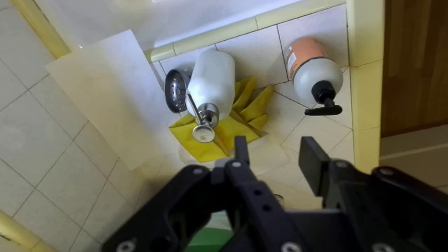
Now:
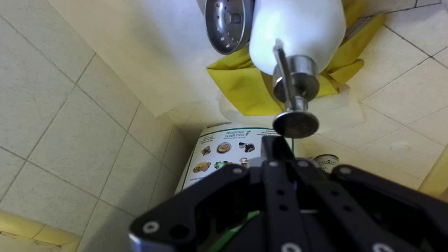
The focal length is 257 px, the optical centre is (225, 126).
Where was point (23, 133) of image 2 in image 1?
[36, 168]
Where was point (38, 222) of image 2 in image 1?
[37, 236]
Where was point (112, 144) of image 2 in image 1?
[95, 186]
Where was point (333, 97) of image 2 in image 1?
[259, 141]
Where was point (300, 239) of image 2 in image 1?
on the gripper
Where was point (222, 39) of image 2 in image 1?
[176, 105]
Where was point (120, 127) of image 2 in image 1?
[102, 175]
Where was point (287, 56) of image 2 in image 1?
[202, 103]
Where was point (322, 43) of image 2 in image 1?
[220, 96]
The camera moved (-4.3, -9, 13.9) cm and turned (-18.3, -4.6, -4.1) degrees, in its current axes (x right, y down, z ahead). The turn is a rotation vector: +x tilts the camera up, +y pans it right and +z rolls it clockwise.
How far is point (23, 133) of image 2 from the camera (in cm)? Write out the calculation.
Match in image 1: (36, 168)
Lens distortion: small
Without the rotation = (36, 168) rotated by (18.3, 4.6, 4.1) degrees = (65, 73)
Disparity in y = 73 − 133 = -60 px
Pixels from centre = 73 − 126 = -53 px
Depth = (focal length × move down − pixels from centre × move ahead) ÷ disparity = (257 × (-9) − (-53) × 13.9) ÷ (-60) = (-2313 − (-736.7)) ÷ (-60) = -1576.3 ÷ (-60) = 26.3 cm
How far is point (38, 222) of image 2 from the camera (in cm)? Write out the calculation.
Match in image 1: (37, 236)
Lens distortion: small
Without the rotation = (37, 236) rotated by (18.3, 4.6, 4.1) degrees = (75, 134)
Disparity in y = 134 − 222 = -88 px
Pixels from centre = 134 − 126 = 8 px
Depth = (focal length × move down − pixels from centre × move ahead) ÷ disparity = (257 × (-9) − 8 × 13.9) ÷ (-88) = (-2313 − 111.2) ÷ (-88) = -2424.2 ÷ (-88) = 27.5 cm
